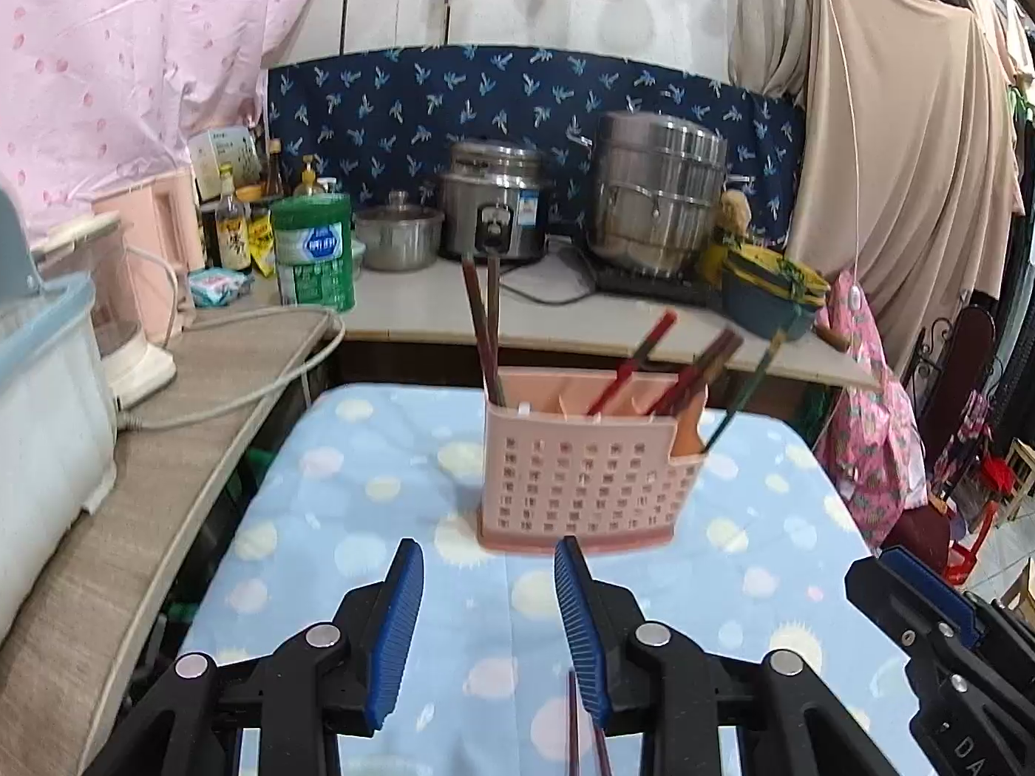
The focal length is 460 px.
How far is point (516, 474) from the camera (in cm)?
34.0
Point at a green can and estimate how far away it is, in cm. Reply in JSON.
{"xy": [310, 228], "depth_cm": 57.6}
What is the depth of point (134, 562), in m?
0.266
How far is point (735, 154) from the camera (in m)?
0.918
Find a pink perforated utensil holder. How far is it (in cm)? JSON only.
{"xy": [606, 482], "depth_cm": 34.5}
